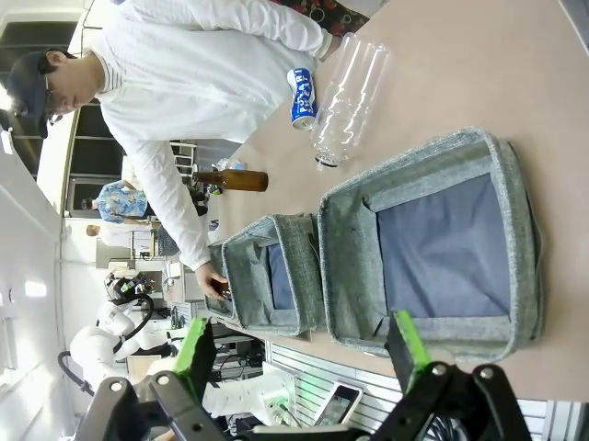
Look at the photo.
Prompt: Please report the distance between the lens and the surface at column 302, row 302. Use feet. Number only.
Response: 1.8

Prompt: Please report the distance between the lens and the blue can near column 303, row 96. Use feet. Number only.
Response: 2.1

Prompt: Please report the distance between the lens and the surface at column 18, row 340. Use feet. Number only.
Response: 8.6

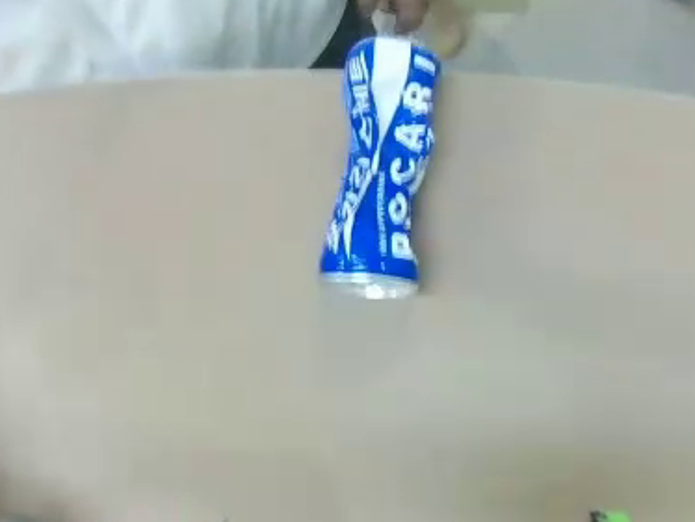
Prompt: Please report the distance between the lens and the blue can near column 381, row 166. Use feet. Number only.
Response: 1.1

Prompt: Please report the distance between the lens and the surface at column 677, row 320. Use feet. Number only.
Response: 1.0

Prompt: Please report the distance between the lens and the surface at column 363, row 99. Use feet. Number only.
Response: 1.1

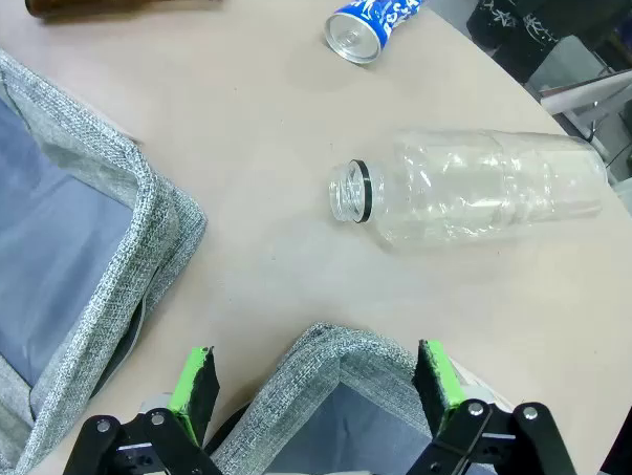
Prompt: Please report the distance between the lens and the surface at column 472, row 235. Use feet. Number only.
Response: 1.0

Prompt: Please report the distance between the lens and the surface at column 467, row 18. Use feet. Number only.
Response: 3.7

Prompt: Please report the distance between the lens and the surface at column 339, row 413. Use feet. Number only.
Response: 0.8

